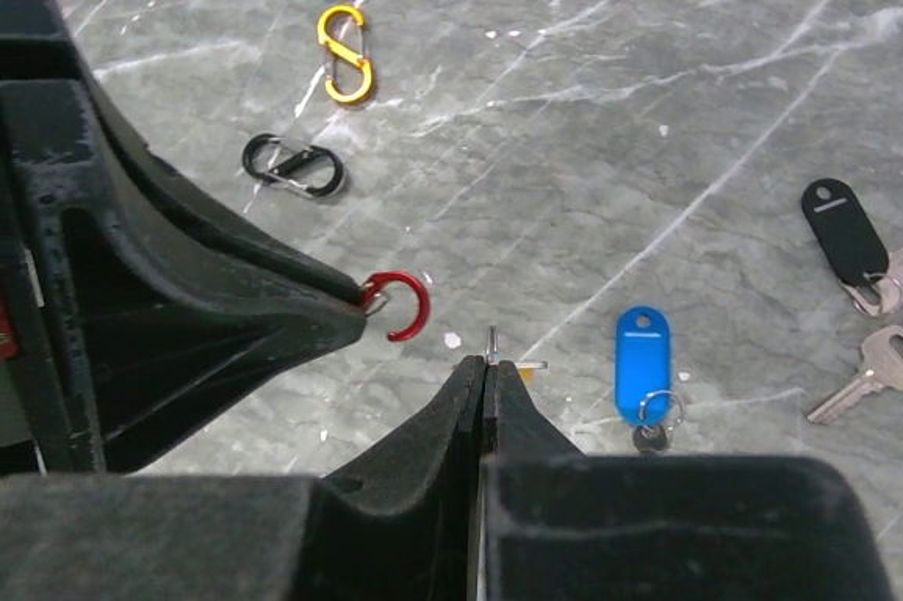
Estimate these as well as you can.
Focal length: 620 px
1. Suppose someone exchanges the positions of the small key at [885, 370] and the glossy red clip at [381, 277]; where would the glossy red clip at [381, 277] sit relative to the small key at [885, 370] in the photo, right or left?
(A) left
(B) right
B
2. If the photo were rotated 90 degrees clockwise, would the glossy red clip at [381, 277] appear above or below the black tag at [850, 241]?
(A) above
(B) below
A
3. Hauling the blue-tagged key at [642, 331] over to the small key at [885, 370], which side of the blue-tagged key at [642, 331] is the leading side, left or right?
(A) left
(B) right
B
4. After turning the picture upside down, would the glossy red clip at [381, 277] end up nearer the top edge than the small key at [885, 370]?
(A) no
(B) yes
A
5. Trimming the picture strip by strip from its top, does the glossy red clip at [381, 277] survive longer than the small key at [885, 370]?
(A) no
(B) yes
A
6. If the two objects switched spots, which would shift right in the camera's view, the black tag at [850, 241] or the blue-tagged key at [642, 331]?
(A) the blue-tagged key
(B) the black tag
A
